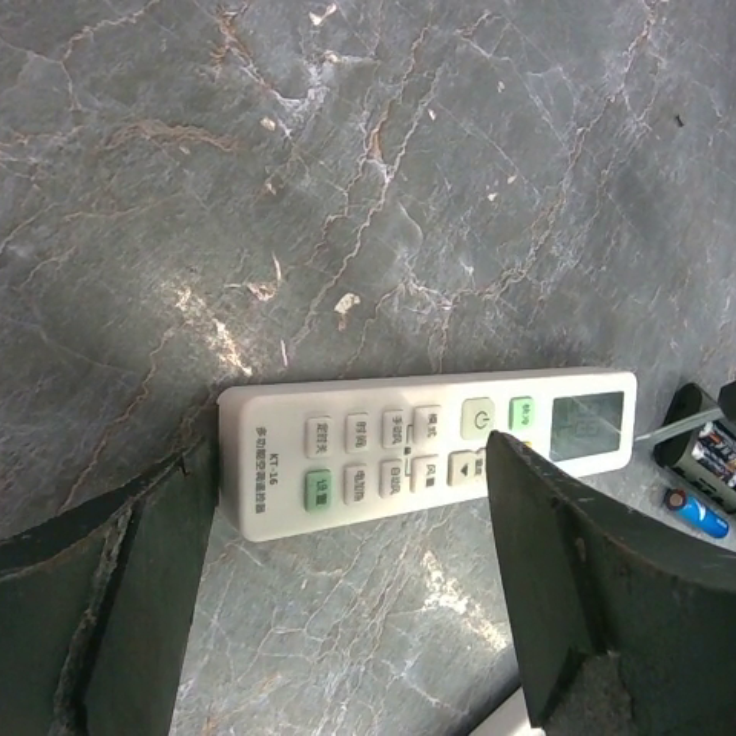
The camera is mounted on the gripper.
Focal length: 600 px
Query: If the remote control is towed to the right on screen, is it being pulled toward the blue battery at [680, 502]?
Result: yes
Query: Which way would a fan aimed from the blue battery at [680, 502] at the remote control push the air, right or left as seen by the camera?
Result: left
Query: If something moved straight from the lens to each object at the same pace, which trip, to the blue battery at [680, 502] or the remote control, would be quicker?
Result: the remote control
Query: If you ran a tape measure from the lens to each object, which of the remote control or the blue battery at [680, 502] would give the larger reading?
Result: the blue battery
